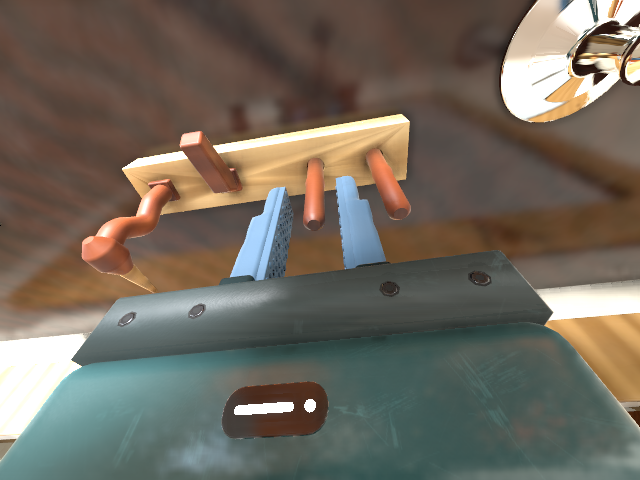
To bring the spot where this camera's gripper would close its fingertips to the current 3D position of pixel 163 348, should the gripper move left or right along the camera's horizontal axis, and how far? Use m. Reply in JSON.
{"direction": "left", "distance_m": 0.033}

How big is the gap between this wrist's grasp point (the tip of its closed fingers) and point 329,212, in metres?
0.094

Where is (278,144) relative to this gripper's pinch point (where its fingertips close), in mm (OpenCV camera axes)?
(-26, -43, 30)

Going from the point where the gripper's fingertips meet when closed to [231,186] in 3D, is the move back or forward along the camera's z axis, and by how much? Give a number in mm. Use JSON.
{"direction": "forward", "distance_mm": 32}

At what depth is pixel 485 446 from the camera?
3.5cm

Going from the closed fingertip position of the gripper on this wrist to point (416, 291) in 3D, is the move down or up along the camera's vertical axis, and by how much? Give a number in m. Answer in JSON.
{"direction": "down", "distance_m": 0.039}

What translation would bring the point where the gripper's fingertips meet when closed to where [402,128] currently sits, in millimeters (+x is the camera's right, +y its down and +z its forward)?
(62, -52, 23)

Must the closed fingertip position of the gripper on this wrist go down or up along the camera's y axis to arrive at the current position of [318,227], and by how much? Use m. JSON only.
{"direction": "down", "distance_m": 0.020}

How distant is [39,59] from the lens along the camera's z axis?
0.545 ft

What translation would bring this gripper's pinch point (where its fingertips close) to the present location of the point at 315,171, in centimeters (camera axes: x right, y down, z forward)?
(0.1, -2.1, 1.9)

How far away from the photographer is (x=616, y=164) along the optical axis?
21.3cm

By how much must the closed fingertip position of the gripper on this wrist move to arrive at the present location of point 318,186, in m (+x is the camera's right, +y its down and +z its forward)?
(0.003, -0.007, 0.002)

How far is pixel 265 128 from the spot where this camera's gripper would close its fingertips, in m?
0.085

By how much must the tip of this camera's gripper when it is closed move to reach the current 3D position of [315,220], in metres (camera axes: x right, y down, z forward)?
(0.002, 0.016, -0.022)

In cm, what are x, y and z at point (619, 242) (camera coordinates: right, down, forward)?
(32.6, 0.3, 26.8)

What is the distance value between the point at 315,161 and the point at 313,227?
0.241 feet

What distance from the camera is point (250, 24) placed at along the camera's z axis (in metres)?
0.155

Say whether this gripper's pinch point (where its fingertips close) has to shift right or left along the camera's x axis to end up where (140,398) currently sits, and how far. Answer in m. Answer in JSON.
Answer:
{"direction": "left", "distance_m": 0.032}
